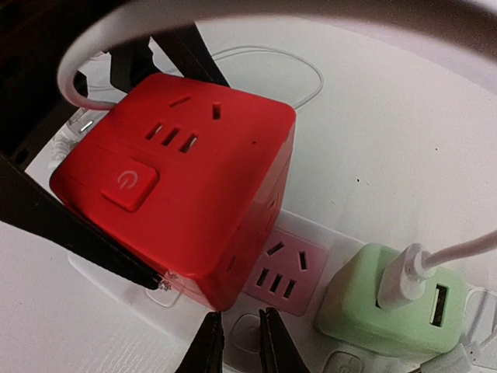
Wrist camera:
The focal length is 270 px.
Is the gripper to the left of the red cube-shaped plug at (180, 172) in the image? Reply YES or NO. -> NO
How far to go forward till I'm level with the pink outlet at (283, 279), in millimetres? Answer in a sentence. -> Along the gripper's pointing direction, the pink outlet at (283, 279) lies ahead of the fingertips by 18 mm.
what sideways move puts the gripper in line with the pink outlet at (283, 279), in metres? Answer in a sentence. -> To line the gripper up with the pink outlet at (283, 279), it needs to move 0.018 m to the right.
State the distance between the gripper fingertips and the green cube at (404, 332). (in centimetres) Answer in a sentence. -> The straight-line distance between the gripper tips and the green cube at (404, 332) is 6.0 cm.
